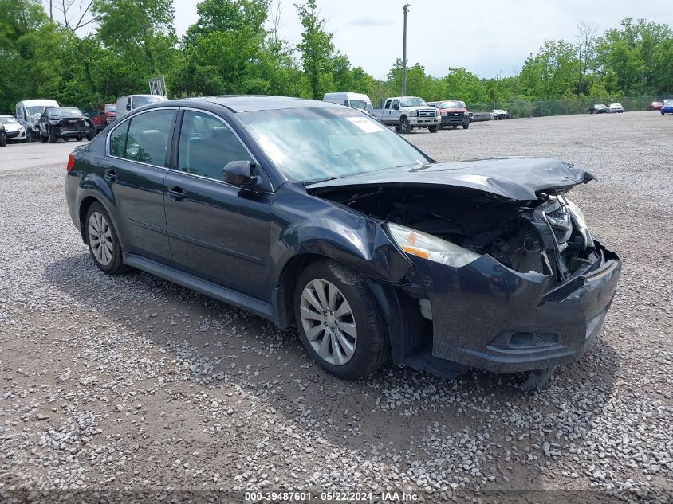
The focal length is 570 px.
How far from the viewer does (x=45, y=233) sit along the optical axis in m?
7.75

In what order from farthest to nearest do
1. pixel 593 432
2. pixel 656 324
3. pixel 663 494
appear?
pixel 656 324
pixel 593 432
pixel 663 494

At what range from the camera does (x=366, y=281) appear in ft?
10.7

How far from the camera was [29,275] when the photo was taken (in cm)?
588

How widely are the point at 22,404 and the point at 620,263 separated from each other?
379 centimetres

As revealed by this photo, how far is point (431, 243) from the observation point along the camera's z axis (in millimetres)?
3118

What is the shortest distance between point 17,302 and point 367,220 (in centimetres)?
357

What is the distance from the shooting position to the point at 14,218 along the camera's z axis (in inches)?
351

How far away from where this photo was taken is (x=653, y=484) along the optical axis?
2.58m

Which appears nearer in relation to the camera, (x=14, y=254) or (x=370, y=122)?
(x=370, y=122)

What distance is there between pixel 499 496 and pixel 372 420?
0.80m

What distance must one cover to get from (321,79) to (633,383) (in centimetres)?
3915

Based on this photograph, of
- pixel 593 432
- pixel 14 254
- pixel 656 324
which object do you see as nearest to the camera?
pixel 593 432

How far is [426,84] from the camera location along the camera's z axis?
211 feet

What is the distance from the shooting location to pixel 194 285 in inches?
175

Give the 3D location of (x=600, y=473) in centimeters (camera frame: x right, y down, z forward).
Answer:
(123, 103, 266)

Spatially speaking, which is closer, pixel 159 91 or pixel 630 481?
pixel 630 481

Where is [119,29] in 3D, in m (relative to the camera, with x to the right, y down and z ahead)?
(-17.53, -18.01, 46.18)

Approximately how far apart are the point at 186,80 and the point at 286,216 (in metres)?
45.4

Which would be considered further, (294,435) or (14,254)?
(14,254)

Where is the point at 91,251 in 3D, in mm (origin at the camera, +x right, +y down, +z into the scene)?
(-2488, -8, 5807)

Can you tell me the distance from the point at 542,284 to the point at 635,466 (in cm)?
95

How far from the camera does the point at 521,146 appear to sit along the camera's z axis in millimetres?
19567
